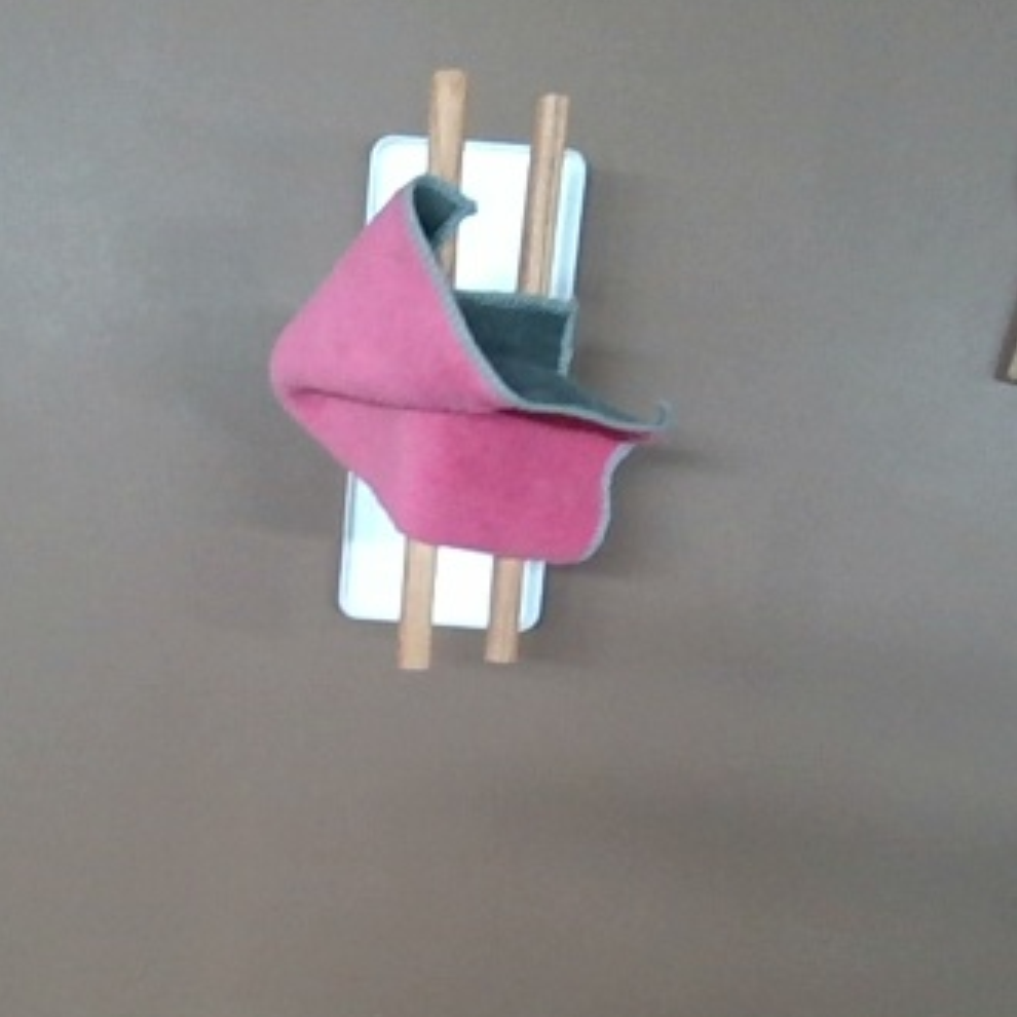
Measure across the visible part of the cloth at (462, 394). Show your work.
Real size: about 15.4 cm
Edge pixels: (337, 265), (601, 537)
Size in pixels = sqrt((601 - 337)^2 + (537 - 265)^2) = 379 px
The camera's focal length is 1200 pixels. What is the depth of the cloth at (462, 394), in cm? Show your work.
Depth = focal length * real size / size in pixels = 1200 * 15.4 / 379 = 48.8 cm
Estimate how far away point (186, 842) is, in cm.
66.3
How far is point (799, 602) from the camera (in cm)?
63.1
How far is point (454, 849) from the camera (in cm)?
66.1
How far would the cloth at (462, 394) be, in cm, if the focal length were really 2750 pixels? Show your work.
Depth = focal length * real size / size in pixels = 2750 * 15.4 / 379 = 111.7 cm
